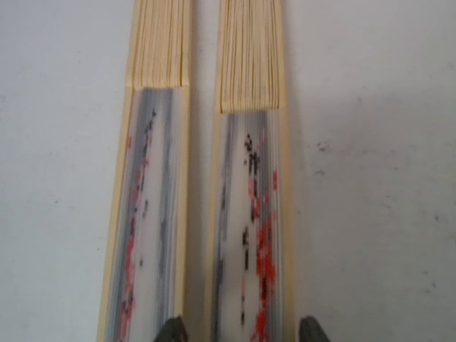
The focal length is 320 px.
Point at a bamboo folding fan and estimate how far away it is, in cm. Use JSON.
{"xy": [143, 285], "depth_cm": 11.0}
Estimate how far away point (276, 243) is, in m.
0.105
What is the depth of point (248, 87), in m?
0.117
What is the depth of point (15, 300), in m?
0.125
